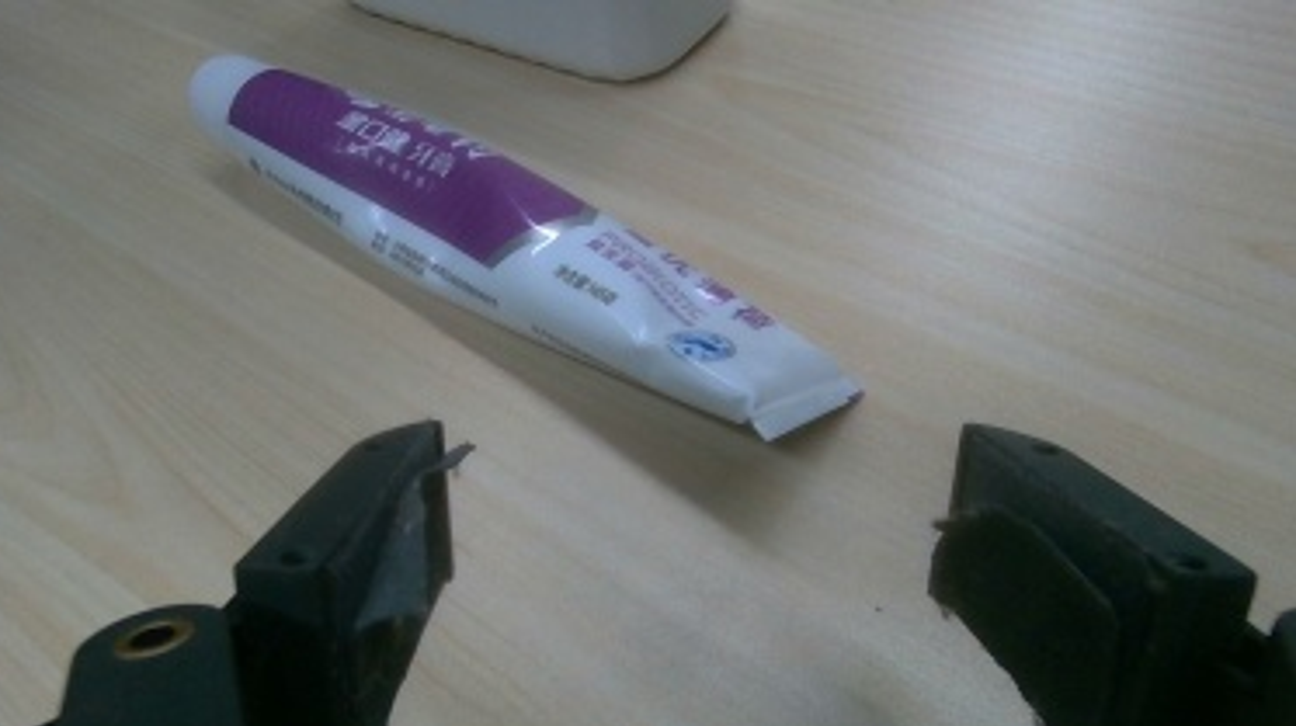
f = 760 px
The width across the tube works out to 3 centimeters.
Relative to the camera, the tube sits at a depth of 16 centimeters.
